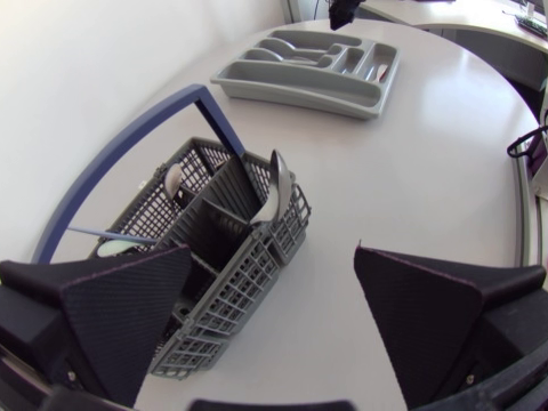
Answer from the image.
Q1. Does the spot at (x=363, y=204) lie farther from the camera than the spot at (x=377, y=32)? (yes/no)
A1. No.

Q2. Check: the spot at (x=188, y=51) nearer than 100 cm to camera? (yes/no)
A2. Yes.

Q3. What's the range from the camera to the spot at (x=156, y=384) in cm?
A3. 24.8

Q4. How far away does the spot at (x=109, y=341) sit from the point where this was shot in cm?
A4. 5.4

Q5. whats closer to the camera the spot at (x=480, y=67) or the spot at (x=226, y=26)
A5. spot at (x=480, y=67)

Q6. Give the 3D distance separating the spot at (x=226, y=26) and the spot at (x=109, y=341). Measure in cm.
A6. 104.0

